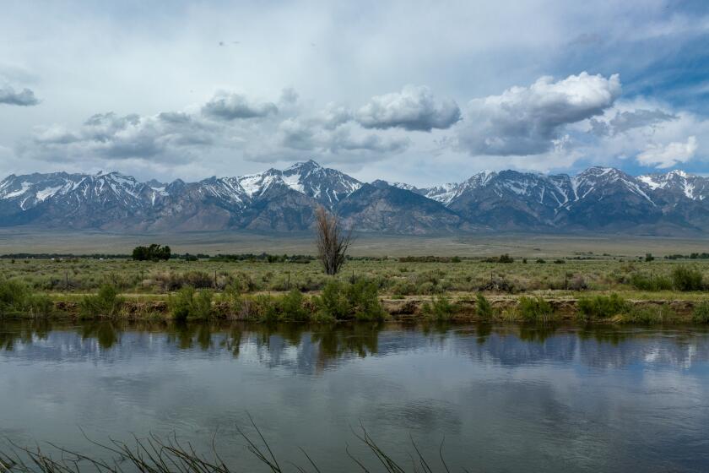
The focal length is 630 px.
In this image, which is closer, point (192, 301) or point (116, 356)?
point (116, 356)

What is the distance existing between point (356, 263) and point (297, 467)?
64.7 m

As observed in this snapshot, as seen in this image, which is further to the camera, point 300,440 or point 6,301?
point 6,301

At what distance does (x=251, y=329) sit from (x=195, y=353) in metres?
5.36

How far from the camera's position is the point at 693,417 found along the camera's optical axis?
42.2 ft

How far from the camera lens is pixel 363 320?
1074 inches

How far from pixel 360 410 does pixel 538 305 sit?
1574 cm

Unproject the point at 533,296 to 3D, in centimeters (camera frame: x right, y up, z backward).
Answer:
(867, -289, -3053)

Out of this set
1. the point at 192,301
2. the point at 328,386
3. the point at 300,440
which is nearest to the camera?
the point at 300,440

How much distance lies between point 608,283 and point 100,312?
27.8 metres

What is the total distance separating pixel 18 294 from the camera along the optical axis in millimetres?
28531

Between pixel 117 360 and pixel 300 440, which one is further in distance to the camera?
pixel 117 360

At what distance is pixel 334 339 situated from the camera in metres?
22.6

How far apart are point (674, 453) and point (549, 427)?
7.27ft

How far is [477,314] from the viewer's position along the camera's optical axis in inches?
1096

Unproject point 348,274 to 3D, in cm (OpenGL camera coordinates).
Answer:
(-43, -254, -4247)

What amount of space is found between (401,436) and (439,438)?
716 mm

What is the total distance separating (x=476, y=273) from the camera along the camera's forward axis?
44031 mm

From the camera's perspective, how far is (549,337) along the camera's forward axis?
22953 millimetres

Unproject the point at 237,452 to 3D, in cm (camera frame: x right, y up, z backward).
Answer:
(-206, -380, -1106)

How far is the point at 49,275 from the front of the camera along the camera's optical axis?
40812mm

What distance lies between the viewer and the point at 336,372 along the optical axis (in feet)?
56.6

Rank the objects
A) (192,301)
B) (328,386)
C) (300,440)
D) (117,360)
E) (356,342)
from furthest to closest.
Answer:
(192,301) → (356,342) → (117,360) → (328,386) → (300,440)
